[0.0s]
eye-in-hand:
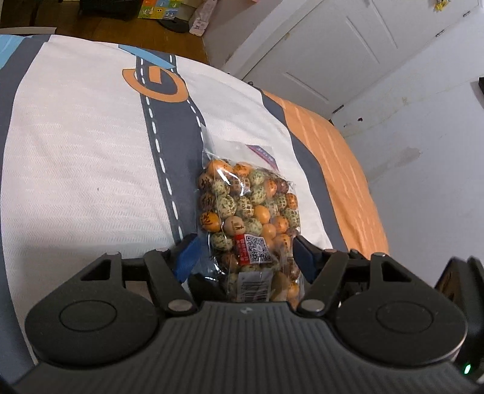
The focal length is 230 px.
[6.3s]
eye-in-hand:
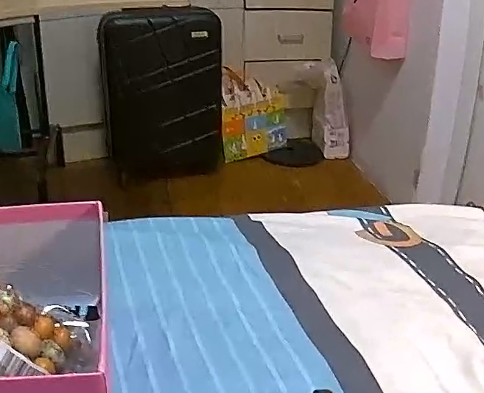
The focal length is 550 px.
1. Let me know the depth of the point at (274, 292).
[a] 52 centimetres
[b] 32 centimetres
[a]
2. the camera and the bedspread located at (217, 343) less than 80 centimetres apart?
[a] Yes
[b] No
[a]
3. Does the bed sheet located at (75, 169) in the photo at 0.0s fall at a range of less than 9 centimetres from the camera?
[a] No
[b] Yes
[a]
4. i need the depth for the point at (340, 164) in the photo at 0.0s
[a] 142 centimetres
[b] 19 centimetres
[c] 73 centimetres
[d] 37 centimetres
[d]
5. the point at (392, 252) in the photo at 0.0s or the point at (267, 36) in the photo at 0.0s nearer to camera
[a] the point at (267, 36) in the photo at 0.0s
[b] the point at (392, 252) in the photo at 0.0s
[a]
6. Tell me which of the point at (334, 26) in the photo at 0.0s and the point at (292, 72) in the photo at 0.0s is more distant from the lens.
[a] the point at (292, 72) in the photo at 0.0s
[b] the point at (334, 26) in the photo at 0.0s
[a]
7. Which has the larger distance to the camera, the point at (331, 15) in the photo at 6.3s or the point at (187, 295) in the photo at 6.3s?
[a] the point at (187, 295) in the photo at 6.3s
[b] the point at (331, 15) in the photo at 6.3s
[b]
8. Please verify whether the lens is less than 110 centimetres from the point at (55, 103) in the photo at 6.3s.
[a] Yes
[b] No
[b]
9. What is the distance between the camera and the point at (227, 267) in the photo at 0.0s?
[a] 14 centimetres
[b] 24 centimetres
[a]
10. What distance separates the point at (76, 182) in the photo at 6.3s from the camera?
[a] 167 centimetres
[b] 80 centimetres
[a]
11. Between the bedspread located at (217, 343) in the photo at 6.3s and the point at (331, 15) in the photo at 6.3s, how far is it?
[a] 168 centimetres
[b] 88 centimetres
[a]
